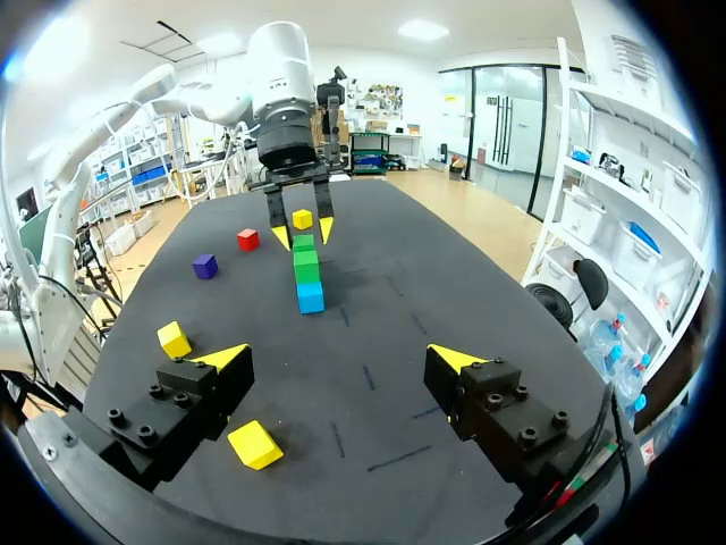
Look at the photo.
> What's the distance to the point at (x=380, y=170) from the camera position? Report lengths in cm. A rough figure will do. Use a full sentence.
The z-distance from the camera to the point at (x=380, y=170) is 413 centimeters.
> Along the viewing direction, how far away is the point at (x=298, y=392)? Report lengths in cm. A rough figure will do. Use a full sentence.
The camera depth at the point at (x=298, y=392) is 20 centimeters.
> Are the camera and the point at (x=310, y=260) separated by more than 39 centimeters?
No
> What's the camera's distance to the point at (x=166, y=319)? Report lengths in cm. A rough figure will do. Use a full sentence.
Along the camera's viewing axis, the point at (x=166, y=319) is 27 centimeters out.
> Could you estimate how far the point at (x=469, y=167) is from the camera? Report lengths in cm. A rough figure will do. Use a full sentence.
Relative to the camera, the point at (x=469, y=167) sits at a depth of 395 centimeters.
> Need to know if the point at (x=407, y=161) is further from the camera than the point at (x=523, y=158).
Yes
